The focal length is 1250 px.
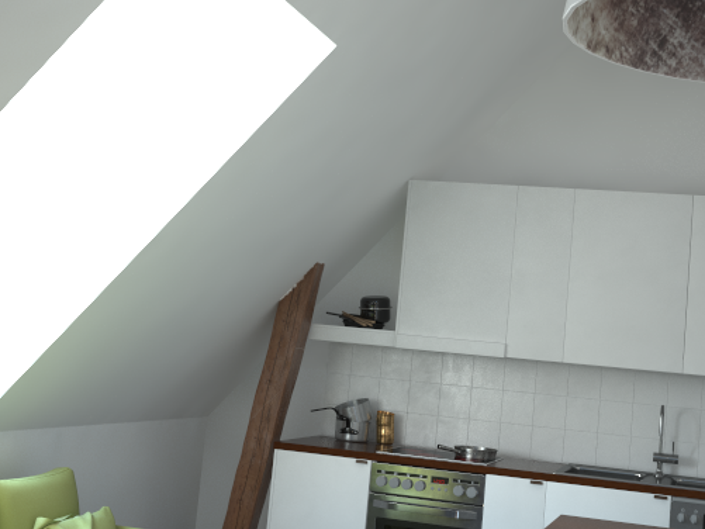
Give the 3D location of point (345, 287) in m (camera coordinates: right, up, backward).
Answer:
(-0.04, -0.13, -7.28)

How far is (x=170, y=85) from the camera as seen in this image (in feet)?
16.3

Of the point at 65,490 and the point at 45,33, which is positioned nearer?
the point at 45,33

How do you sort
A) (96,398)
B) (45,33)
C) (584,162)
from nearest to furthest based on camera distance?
(45,33) → (96,398) → (584,162)

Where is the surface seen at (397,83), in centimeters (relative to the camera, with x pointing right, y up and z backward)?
(20, 81, -555)

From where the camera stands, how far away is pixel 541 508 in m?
6.12

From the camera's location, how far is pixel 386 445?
6.96 meters

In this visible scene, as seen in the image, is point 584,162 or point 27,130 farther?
point 584,162

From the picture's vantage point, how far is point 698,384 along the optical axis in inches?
263

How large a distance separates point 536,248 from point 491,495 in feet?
4.24

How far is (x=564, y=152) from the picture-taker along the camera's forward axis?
22.9 ft

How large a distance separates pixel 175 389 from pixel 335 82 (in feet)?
7.40

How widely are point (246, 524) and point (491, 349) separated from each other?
1.58 metres

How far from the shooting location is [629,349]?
634 cm

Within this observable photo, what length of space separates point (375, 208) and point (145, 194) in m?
2.00

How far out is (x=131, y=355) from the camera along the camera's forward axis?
5.76 metres

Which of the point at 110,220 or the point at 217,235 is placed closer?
the point at 110,220

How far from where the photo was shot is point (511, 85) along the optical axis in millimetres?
6792

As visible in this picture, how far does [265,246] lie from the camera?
5.94m

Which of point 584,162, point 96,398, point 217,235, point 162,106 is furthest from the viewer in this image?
point 584,162

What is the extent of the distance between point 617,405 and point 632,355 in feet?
1.77

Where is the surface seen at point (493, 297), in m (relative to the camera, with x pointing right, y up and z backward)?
(0.74, -0.17, -6.56)

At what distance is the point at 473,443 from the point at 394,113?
6.96 feet
